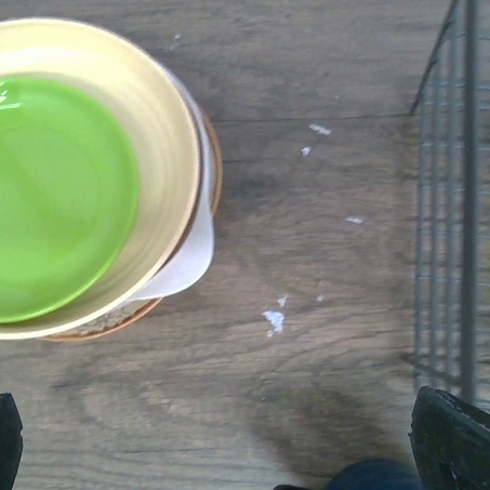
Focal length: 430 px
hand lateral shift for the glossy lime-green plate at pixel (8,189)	13 centimetres left
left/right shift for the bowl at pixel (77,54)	9 centimetres left
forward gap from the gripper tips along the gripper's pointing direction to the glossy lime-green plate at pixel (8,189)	19 centimetres
